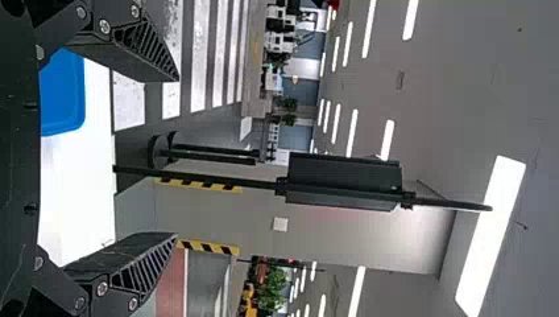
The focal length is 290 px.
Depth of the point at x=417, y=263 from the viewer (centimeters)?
about 253.3 cm

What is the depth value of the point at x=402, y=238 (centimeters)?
about 249.0 cm

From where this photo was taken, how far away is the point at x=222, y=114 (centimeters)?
about 465.6 cm

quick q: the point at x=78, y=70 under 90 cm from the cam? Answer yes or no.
yes

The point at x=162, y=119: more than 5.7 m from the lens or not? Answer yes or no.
no

